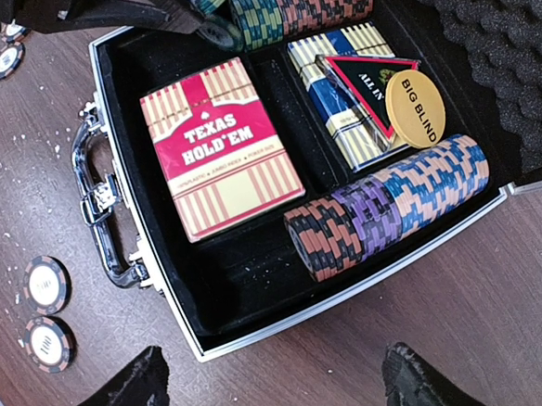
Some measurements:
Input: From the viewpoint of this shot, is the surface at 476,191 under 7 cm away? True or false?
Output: false
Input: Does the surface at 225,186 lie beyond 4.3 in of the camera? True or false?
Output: true
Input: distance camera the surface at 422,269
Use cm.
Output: About 18.6 cm from the camera.
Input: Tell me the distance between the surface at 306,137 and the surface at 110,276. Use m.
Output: 0.145 m or so.
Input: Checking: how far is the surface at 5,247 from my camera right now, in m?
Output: I'd estimate 0.173 m.
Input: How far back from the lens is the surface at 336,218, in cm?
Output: That's 14.4 cm.
